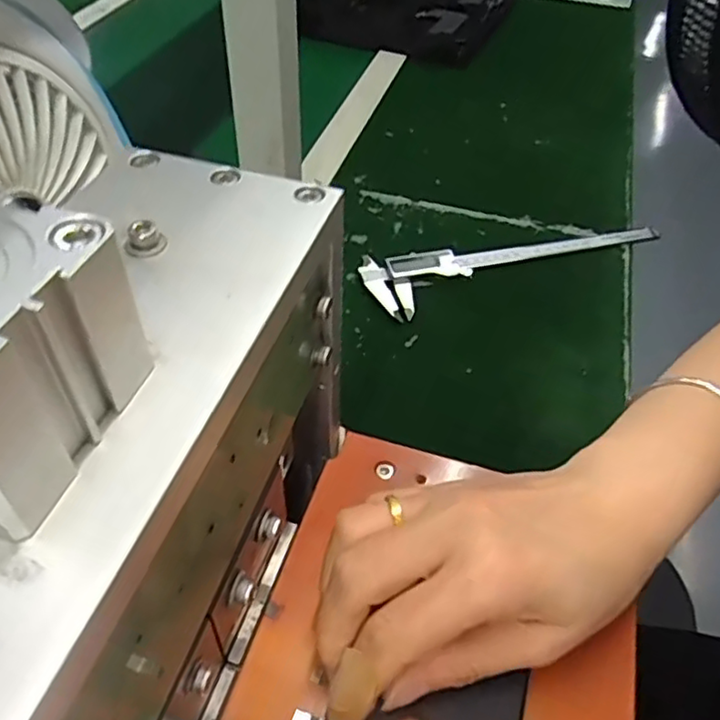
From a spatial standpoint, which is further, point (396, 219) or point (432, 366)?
point (396, 219)

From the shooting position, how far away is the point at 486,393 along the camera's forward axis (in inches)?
19.06

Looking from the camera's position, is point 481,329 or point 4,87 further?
point 481,329

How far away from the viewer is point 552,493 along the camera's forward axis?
0.787 ft

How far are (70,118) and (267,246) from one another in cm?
26.9

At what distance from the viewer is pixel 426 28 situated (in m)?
0.890

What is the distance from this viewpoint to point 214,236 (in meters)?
0.195

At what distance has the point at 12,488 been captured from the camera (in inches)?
4.66

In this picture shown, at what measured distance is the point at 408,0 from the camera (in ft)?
3.079

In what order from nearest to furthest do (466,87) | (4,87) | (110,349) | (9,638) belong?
1. (9,638)
2. (110,349)
3. (4,87)
4. (466,87)

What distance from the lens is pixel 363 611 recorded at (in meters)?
0.213

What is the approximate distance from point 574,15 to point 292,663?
1.072 m

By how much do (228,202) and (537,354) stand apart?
35.6 cm

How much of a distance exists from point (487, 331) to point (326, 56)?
1.826 feet

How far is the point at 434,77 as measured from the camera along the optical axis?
32.71 inches

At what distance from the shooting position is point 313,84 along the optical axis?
0.913m

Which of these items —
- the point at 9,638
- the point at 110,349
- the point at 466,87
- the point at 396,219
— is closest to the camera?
the point at 9,638

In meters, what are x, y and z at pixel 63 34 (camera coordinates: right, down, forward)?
(-0.178, -0.196, 0.390)

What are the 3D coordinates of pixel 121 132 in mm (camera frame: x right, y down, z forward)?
(-159, -152, 434)

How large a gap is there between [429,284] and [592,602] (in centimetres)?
36.0

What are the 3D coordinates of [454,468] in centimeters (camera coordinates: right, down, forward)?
(4.4, 5.0, 30.0)

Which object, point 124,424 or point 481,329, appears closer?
point 124,424

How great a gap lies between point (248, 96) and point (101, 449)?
0.409 meters
